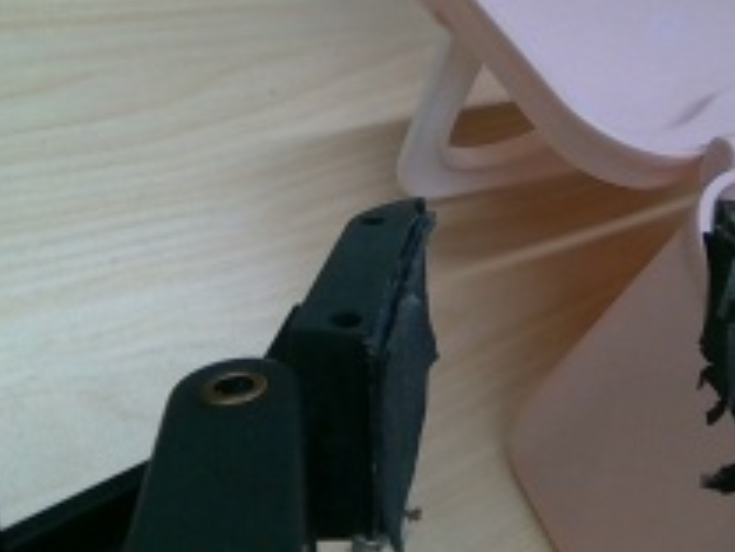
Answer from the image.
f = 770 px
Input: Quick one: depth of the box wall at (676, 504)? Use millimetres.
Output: ~185 mm
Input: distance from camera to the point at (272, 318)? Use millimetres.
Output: ~265 mm
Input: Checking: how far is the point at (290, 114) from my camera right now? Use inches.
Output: ~12.4 in
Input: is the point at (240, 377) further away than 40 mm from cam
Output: Yes
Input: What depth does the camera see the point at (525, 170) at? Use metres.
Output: ~0.310 m
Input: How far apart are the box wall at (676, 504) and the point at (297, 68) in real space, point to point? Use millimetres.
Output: ~230 mm
